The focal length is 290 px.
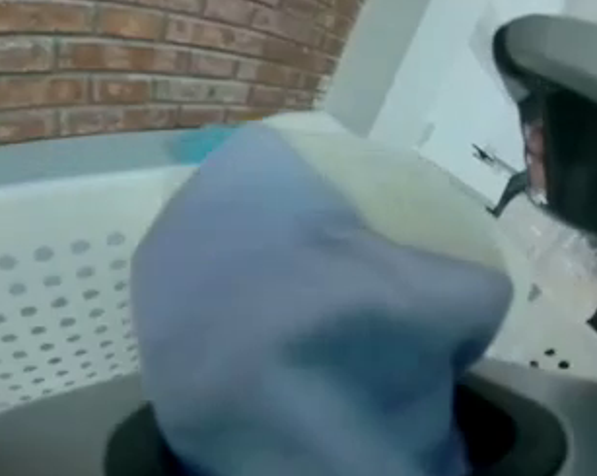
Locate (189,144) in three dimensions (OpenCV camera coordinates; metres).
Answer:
(-0.212, -0.176, 0.534)

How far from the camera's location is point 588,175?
0.338 feet

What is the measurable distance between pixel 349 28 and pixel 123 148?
0.677m

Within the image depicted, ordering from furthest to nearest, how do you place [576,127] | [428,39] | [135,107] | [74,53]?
[428,39] > [135,107] > [74,53] > [576,127]

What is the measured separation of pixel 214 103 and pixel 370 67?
45.2 cm

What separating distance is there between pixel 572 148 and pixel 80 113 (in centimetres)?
64.2

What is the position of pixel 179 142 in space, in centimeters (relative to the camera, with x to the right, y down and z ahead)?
(-23.9, -18.5, 54.9)

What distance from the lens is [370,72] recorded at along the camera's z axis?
738 millimetres

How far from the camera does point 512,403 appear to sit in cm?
5.7

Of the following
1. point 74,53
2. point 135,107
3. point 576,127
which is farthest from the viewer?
point 135,107

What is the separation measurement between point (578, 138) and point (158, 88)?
2.057ft

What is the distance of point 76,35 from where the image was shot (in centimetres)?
34.2

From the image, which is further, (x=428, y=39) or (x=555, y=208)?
(x=428, y=39)

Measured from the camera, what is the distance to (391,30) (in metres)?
0.654

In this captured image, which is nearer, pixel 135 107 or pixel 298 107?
pixel 135 107

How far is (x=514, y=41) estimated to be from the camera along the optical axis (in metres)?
0.088

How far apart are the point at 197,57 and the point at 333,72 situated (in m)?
0.450

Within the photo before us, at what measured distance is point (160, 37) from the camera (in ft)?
1.429

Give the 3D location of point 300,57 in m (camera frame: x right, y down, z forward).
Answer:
(-0.002, -0.472, 0.681)

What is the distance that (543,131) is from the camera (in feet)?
0.364

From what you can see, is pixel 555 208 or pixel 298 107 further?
pixel 298 107

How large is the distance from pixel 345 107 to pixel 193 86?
1.527 feet

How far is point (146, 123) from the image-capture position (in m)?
0.539
